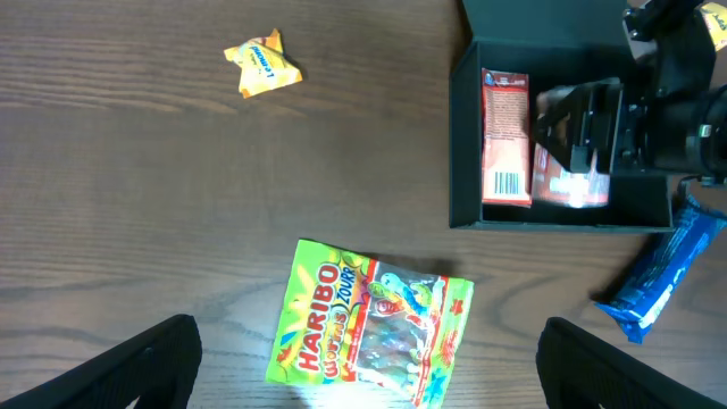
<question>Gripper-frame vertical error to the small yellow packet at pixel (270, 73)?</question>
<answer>Up by 1.1 inches</answer>
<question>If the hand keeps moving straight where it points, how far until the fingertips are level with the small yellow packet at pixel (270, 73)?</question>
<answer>13.0 inches</answer>
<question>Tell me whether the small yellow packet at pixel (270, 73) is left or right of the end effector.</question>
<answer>Left</answer>
